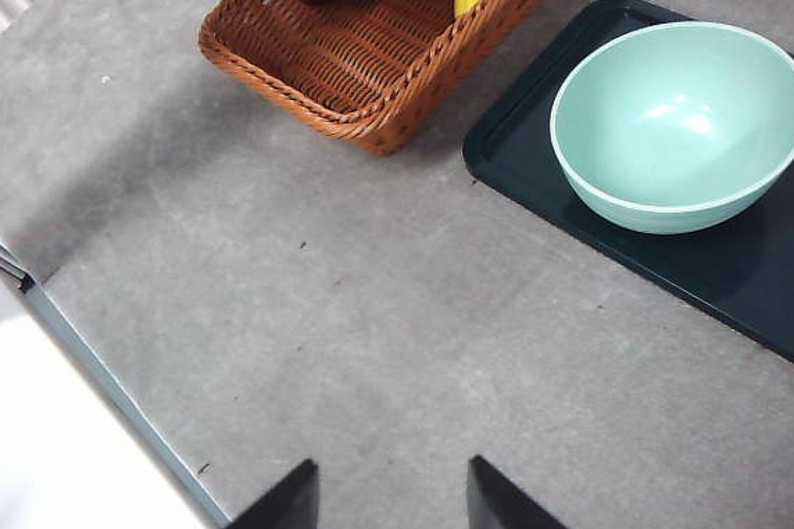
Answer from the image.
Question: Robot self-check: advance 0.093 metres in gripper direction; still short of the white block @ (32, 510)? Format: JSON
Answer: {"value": true}

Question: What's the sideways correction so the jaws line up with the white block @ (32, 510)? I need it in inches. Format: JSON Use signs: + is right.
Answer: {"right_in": -9}

